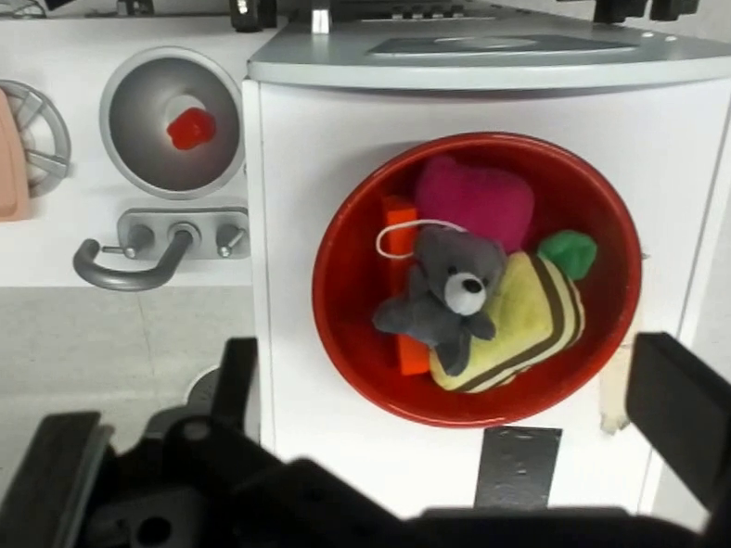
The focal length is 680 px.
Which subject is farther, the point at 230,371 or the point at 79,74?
the point at 79,74

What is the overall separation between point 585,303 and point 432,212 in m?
0.10

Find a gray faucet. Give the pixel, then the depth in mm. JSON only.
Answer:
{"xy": [130, 277], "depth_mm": 624}

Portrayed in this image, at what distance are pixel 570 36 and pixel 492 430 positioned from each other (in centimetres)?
24.2

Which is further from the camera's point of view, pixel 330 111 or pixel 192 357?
pixel 192 357

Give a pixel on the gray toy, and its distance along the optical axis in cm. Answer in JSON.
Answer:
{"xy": [442, 294], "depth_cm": 31.3}

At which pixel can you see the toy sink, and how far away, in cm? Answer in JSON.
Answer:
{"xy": [134, 122], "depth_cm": 73.7}

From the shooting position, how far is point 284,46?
395 mm

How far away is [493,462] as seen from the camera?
439 millimetres

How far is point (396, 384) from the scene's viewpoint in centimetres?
36.8

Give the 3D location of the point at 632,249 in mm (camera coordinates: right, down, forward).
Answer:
(125, -11, 330)

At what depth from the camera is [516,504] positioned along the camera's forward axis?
17.90 inches

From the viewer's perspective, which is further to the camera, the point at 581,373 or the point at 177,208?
the point at 177,208

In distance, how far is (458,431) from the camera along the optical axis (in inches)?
16.88

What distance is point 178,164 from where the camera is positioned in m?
0.76

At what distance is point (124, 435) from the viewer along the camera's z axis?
1.41 metres

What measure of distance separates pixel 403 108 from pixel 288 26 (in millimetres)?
208

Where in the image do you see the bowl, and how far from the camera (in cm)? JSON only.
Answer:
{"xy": [348, 290], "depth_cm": 35.6}

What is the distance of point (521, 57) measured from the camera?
324 millimetres

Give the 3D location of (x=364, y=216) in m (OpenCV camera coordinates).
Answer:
(-0.001, -0.028, 0.336)

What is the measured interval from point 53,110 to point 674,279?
0.62 metres
